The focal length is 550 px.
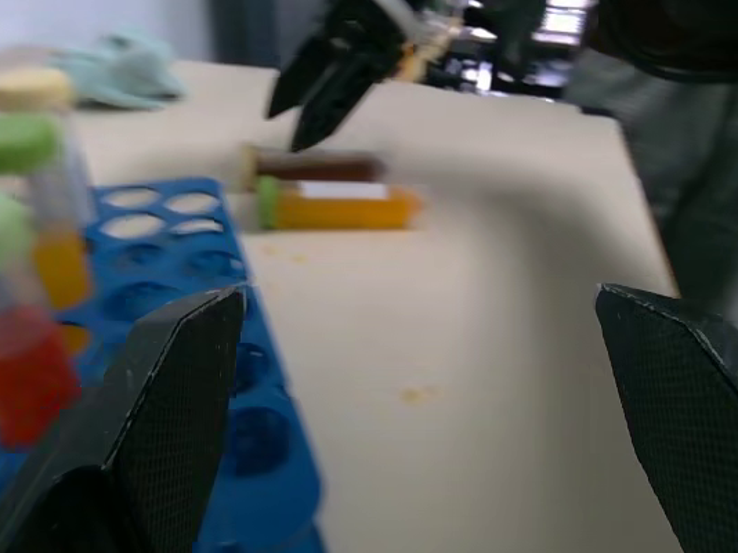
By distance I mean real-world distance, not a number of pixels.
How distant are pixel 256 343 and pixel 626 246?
0.270 meters

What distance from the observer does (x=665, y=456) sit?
7.9 cm

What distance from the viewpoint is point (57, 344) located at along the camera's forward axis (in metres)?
0.164

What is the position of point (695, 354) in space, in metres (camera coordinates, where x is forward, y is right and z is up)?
(0.071, 0.043, -0.010)

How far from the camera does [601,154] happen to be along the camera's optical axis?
1.680 ft

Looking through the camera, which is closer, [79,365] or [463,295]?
[79,365]

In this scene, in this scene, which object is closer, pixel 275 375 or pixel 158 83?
pixel 275 375

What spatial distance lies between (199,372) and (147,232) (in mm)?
228

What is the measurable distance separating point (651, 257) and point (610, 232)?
0.114 feet

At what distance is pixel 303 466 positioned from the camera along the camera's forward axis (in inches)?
6.43

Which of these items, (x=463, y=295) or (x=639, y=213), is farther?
(x=639, y=213)

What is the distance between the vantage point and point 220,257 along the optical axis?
25.9 cm

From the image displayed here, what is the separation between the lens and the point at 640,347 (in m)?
0.085

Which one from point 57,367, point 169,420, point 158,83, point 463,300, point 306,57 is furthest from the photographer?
point 158,83

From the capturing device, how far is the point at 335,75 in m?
0.329

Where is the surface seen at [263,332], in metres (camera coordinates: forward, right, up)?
(0.212, -0.041, -0.022)

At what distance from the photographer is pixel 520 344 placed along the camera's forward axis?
275 mm

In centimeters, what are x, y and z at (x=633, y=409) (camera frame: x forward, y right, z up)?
(8.8, 4.3, -2.2)

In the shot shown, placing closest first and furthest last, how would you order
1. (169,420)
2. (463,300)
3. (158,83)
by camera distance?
(169,420) → (463,300) → (158,83)

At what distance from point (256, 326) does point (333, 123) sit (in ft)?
0.579

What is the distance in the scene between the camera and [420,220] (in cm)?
38.0

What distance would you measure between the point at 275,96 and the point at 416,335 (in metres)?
0.221

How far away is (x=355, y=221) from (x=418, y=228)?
1.68 inches
